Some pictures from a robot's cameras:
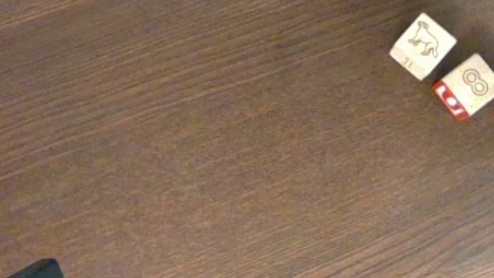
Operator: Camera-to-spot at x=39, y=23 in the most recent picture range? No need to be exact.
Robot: 38 cm
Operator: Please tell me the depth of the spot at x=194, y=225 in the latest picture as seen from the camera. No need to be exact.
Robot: 35 cm
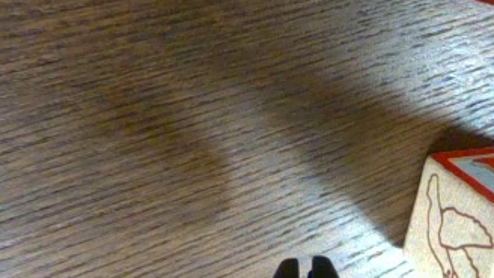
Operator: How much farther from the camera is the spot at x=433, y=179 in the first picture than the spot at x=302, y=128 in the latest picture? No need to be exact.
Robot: 23 cm
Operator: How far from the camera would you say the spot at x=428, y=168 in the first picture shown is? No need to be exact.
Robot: 33 cm
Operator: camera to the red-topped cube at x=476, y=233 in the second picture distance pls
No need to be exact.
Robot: 10 cm
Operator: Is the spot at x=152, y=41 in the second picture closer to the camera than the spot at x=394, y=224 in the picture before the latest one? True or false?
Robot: true
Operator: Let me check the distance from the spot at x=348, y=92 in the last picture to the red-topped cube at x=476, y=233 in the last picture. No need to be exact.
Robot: 4 cm
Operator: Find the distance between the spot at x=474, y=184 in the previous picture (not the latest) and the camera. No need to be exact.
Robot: 33 cm
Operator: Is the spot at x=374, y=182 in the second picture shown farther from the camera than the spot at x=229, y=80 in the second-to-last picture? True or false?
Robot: false
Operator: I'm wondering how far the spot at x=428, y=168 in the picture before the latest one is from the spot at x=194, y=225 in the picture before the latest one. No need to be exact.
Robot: 17 cm
